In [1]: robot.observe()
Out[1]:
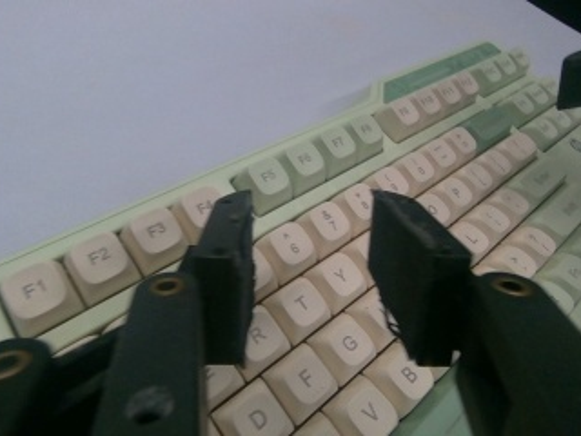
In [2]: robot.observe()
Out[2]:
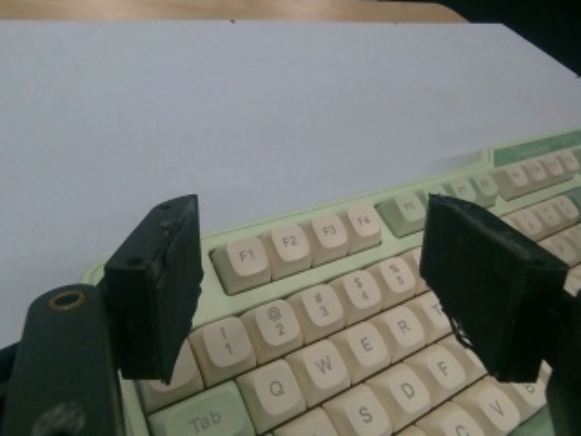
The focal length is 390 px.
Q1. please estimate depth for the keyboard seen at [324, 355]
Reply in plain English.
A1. The z-distance from the camera to the keyboard seen at [324, 355] is 132 mm.

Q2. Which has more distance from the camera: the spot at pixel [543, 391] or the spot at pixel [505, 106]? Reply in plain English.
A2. For the spot at pixel [505, 106] versus the spot at pixel [543, 391], the deeper object is the spot at pixel [505, 106].

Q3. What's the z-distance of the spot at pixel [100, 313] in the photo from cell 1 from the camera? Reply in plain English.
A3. The spot at pixel [100, 313] in the photo from cell 1 sits 113 mm from the camera.

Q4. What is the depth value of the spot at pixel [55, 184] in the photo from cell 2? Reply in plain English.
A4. From the lens, the spot at pixel [55, 184] in the photo from cell 2 is about 185 mm away.

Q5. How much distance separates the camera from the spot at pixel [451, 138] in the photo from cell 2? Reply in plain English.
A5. The distance from the camera to the spot at pixel [451, 138] in the photo from cell 2 comes out to 311 mm.

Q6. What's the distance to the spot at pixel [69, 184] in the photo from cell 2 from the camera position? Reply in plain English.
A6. The spot at pixel [69, 184] in the photo from cell 2 appears at a camera distance of 188 mm.

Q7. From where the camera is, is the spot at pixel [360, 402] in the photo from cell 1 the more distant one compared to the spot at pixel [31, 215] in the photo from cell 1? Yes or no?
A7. no

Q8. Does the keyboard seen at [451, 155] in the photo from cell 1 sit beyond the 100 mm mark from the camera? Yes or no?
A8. yes

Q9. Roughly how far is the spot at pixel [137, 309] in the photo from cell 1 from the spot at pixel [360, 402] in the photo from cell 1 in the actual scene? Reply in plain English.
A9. As the crow flies, the spot at pixel [137, 309] in the photo from cell 1 to the spot at pixel [360, 402] in the photo from cell 1 is 80 mm.

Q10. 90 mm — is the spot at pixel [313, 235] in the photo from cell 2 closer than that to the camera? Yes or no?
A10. no

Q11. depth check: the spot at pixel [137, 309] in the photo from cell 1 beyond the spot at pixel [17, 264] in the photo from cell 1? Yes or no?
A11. no

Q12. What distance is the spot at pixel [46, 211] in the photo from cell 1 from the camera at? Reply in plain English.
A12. The picture puts the spot at pixel [46, 211] in the photo from cell 1 at a depth of 159 mm.

